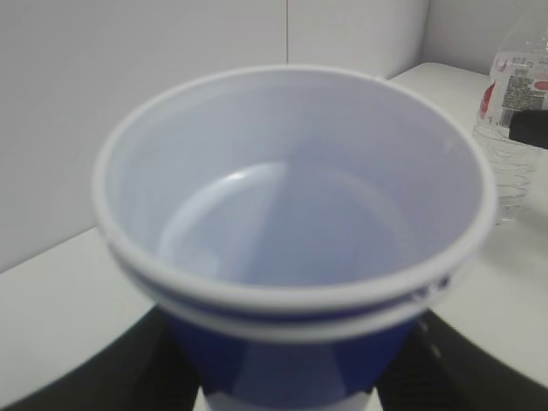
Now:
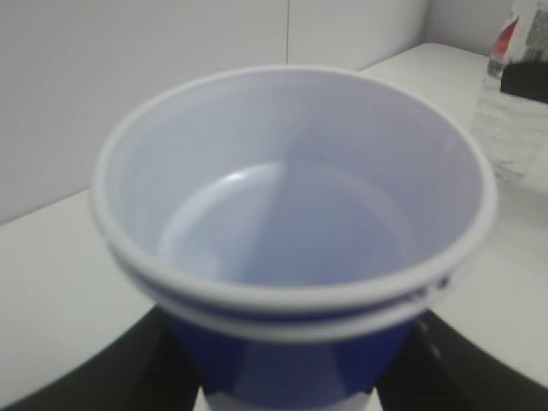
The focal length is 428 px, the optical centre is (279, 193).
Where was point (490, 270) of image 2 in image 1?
[488, 294]
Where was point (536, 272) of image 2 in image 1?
[532, 294]
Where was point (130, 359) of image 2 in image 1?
on the gripper
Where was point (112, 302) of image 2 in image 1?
hidden
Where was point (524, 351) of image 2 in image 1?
hidden
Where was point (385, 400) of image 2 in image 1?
on the gripper
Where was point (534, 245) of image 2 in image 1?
[531, 267]
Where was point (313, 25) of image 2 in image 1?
[313, 55]
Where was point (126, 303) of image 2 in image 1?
hidden
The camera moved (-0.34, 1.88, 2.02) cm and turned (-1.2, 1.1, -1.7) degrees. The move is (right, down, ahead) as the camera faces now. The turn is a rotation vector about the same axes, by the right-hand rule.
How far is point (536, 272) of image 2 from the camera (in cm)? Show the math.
In image 1: (532, 294)
Lens distortion: small
Corrected for the turn = (532, 294) rotated by (1.2, -1.1, 1.7) degrees = (517, 291)
Shift in x = 517 − 536 = -19 px
Pixels from centre = 517 − 279 = 238 px
Depth = (focal length × move right − pixels from centre × move ahead) ÷ shift = (428 × (-0.34) − 238 × 2.02) ÷ (-19) = (-145.52 − 480.76) ÷ (-19) = -626.28 ÷ (-19) = 33.0 cm
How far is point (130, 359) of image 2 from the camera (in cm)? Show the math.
In image 1: it moves with the camera, so can't triangulate
Depth by eye ≈ 7.7 cm
